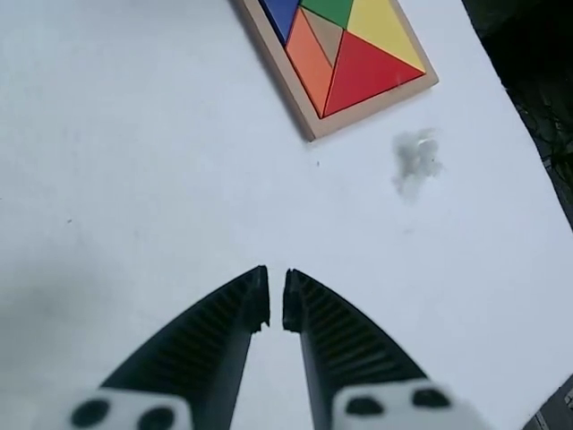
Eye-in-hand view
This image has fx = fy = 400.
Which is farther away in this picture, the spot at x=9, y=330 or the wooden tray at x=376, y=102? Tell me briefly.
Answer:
My answer is the wooden tray at x=376, y=102.
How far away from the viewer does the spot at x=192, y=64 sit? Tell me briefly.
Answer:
It's about 244 mm away.
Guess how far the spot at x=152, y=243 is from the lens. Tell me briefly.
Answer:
Looks like 213 mm.
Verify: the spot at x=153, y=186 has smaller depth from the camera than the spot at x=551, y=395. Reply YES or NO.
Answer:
YES
